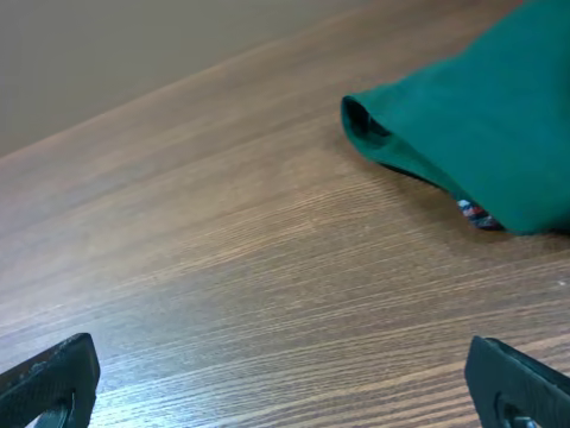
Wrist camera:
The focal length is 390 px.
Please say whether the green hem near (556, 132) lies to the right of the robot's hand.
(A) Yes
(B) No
A
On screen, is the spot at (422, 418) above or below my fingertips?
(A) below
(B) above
A
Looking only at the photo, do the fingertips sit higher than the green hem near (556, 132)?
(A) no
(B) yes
A
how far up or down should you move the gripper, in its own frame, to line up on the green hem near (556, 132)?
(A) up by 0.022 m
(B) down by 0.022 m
A
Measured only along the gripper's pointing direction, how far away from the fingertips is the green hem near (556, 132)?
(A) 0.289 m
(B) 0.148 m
B
